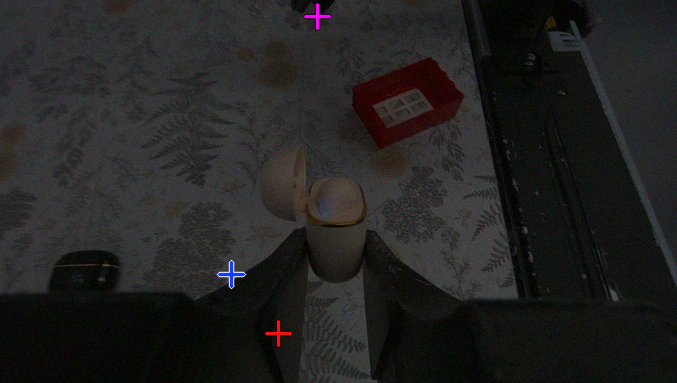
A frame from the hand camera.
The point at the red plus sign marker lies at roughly 7.8 centimeters from the camera.
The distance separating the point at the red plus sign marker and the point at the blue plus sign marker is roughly 24.8 centimeters.
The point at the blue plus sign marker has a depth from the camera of 30.8 centimeters.
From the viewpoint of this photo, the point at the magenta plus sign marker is 27.6 centimeters away.
